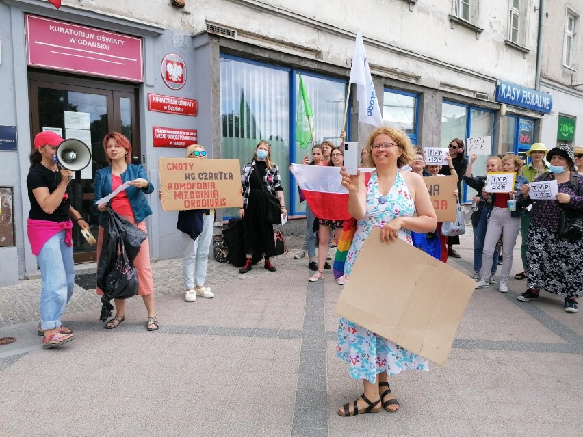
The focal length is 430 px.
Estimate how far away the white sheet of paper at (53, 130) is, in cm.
619.1
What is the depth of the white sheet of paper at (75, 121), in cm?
639.8
